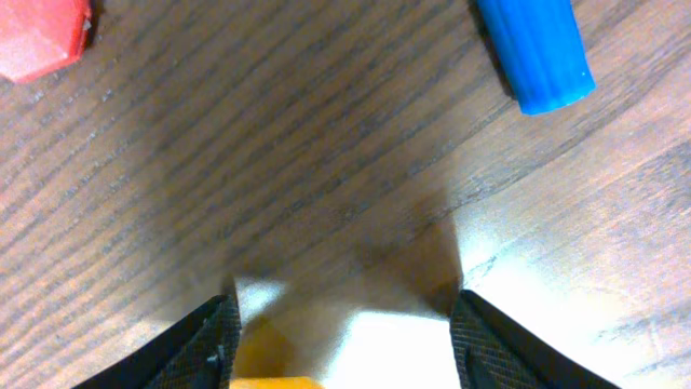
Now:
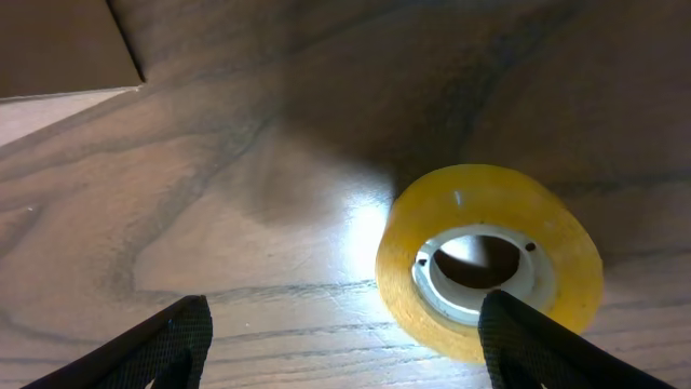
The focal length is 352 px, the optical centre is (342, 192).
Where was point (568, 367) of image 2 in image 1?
on the gripper
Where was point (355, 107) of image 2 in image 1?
out of view
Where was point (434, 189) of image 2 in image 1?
out of view
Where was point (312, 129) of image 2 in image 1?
out of view
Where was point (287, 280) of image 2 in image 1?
out of view
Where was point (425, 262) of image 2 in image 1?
out of view
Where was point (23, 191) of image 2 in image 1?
out of view
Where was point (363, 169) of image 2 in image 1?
out of view
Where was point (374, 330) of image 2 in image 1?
out of view
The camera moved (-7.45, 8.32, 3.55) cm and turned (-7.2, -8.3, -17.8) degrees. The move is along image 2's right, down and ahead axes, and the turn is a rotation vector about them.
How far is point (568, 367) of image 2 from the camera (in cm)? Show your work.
Match in image 1: it moves with the camera, so can't triangulate
Depth ≈ 6.0 cm
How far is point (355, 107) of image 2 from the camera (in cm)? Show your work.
Match in image 1: out of view, so can't triangulate
Depth ≈ 10.1 cm
